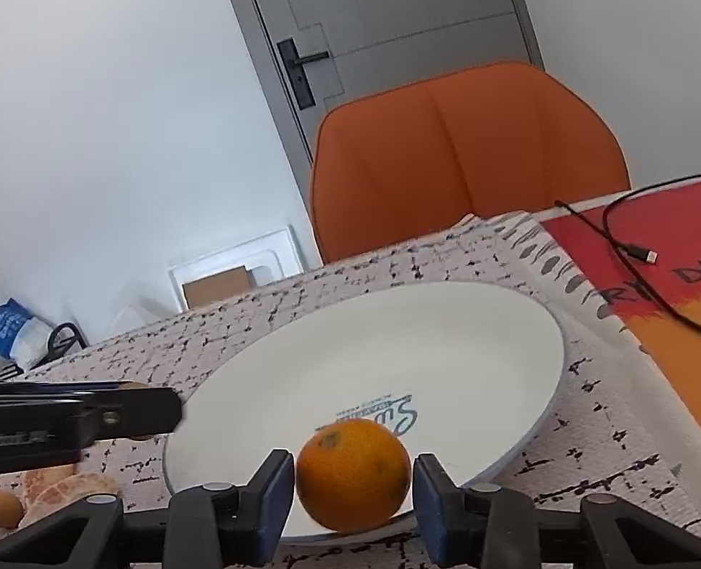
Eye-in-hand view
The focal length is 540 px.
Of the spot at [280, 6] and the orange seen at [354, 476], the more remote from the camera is the spot at [280, 6].
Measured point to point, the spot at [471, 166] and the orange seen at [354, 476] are 0.748 meters apart.
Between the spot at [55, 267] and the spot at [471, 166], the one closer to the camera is the spot at [471, 166].
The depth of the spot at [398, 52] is 1.591 meters.
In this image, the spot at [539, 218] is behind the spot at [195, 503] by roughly 0.420 meters.
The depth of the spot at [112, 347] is 0.569 meters.
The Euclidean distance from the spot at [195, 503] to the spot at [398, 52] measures 1.703 meters.
